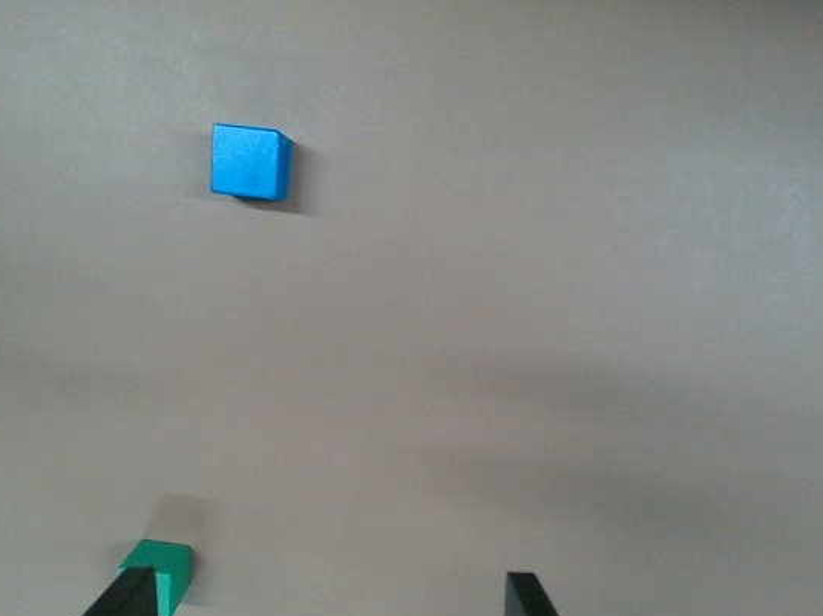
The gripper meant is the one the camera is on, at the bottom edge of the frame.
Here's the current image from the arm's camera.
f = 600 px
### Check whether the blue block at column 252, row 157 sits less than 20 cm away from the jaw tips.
Nope

